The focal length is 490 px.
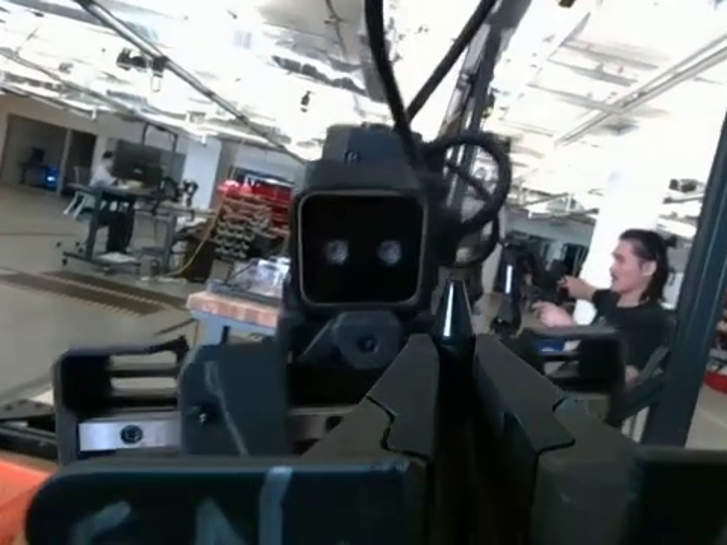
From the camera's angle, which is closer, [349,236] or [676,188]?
[349,236]

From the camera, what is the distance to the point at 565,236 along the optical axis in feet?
15.13

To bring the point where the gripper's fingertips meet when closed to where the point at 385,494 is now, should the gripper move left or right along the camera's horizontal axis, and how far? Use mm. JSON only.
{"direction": "left", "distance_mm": 19}

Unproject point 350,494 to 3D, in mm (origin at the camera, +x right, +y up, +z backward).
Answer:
(-1, -16, -34)

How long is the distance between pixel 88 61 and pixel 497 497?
625.5cm

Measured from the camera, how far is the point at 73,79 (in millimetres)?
5270

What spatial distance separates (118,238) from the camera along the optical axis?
17.367 feet

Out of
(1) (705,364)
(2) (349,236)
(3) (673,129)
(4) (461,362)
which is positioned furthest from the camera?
(3) (673,129)

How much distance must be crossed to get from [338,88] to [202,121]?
4.820 feet

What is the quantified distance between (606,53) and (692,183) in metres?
1.38

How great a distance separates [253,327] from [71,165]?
482.3 cm

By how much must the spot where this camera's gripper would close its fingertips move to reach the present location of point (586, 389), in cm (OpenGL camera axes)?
(6.2, -2.3, -6.5)

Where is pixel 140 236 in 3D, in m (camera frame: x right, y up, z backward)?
(-2.306, 0.369, -5.336)

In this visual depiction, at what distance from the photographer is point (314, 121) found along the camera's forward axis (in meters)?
5.22

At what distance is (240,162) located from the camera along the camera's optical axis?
535.9 centimetres

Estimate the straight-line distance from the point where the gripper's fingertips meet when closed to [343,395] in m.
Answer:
0.06

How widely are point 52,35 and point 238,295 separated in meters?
4.96

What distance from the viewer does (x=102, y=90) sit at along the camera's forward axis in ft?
17.47

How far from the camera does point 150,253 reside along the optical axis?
5333mm

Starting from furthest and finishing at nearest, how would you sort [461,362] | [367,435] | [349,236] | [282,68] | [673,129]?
[282,68] > [673,129] > [349,236] > [461,362] > [367,435]

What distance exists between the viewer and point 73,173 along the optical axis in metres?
5.43

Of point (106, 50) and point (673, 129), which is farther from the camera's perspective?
point (106, 50)

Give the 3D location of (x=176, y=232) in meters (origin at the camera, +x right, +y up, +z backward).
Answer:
(-1.937, 0.418, -5.333)

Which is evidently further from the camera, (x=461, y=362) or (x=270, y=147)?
(x=270, y=147)

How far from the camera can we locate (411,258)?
169mm

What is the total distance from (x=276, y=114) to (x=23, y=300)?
2.81 meters

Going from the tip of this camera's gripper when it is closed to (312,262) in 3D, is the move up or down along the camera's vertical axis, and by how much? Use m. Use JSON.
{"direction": "up", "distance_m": 0.023}
